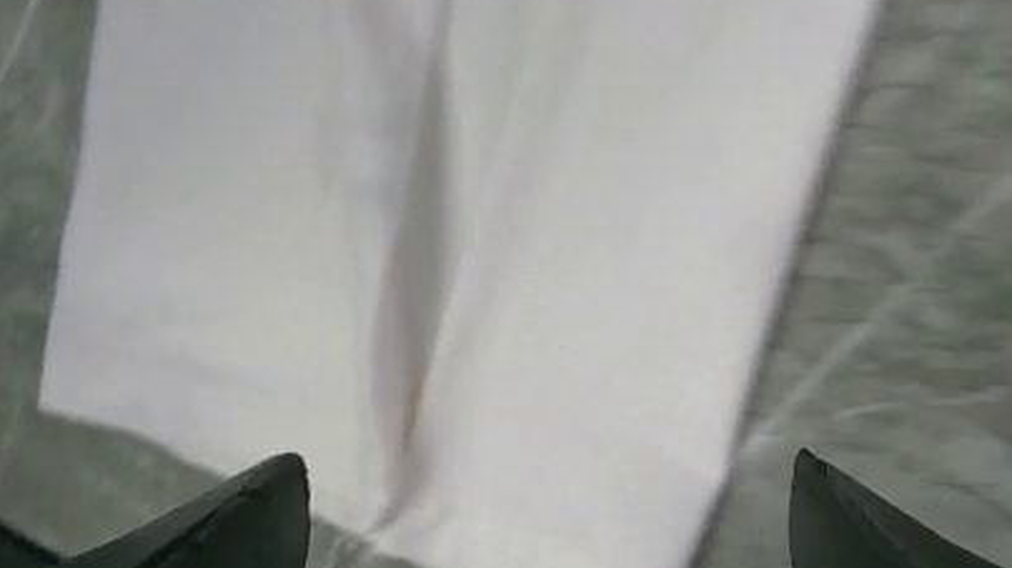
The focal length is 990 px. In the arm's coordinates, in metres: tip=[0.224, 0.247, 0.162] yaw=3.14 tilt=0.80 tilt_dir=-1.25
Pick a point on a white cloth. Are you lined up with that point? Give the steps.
White cloth: at (477, 53)
Going straight down, the gripper lands at: (725, 363)
Gap right in the image ~ -0.076 m
Gap up in the image ~ 0.092 m
Image right, in the arm's axes = (cos(yaw), sin(yaw)) = (cos(3.14), sin(3.14)) = (-1.000, 0.002)
Image up, in the arm's axes = (-sin(yaw), cos(yaw)) = (-0.002, -1.000)
Move = gap right * image right + gap up * image up = -0.076 * (-1.000, 0.002) + 0.092 * (-0.002, -1.000) = (0.076, -0.092) m
Goal = tip + move = (0.224, 0.247) + (0.076, -0.092) = (0.300, 0.155) m
Distance to move = sqrt(0.076**2 + (-0.092)**2) = 0.119 m
Lined up (within 0.02 m)? 0.119 >= 0.02, so no
